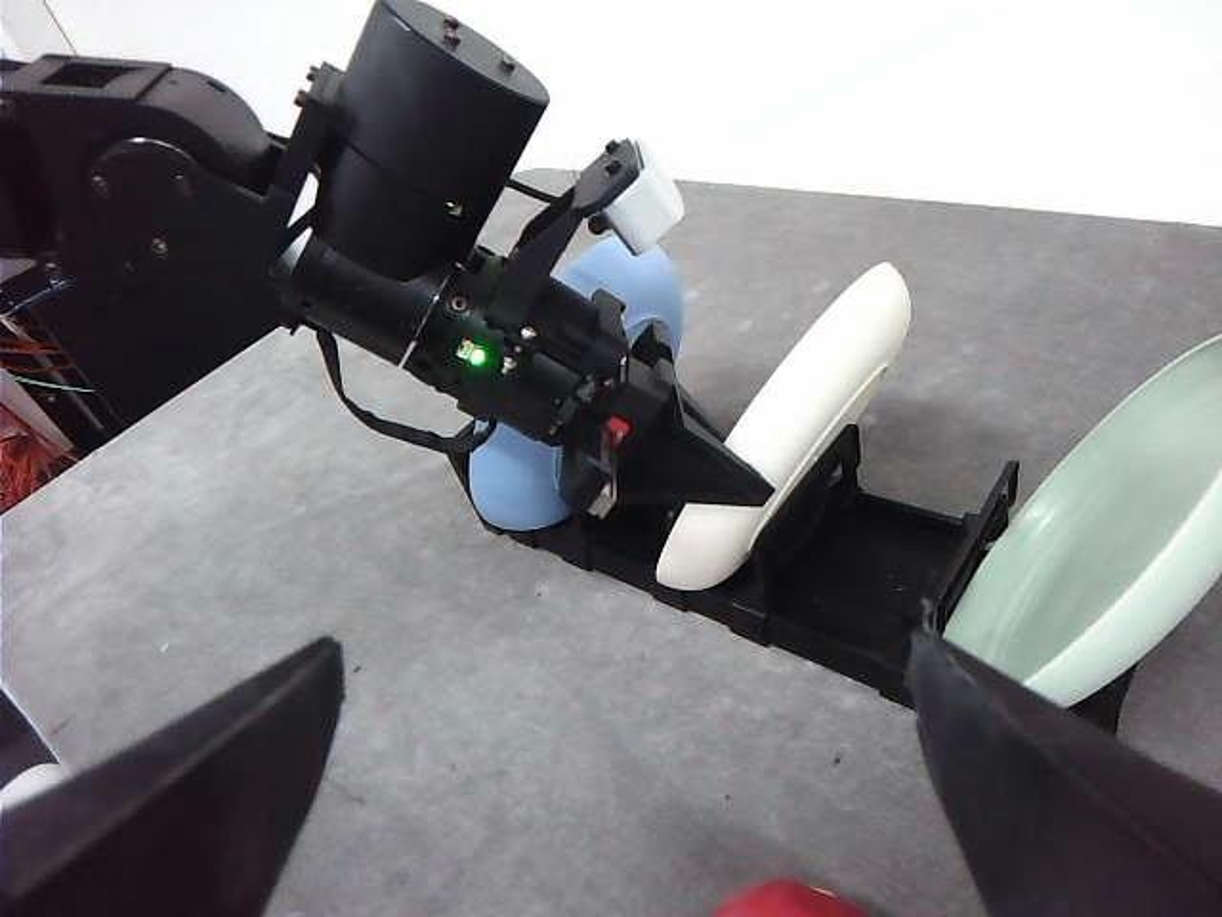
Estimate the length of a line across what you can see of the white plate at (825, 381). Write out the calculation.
Real size: about 17.8 cm
Opposite edges: (666, 585), (903, 283)
Size in pixels = sqrt((903 - 666)^2 + (585 - 283)^2) = 384 px
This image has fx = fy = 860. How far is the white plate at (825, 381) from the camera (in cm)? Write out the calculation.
Depth = focal length * real size / size in pixels = 860 * 17.8 / 384 = 39.9 cm
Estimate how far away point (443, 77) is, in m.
0.28
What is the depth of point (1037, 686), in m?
0.30
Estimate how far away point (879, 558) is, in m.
0.50
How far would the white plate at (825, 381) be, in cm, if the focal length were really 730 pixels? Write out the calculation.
Depth = focal length * real size / size in pixels = 730 * 17.8 / 384 = 33.8 cm
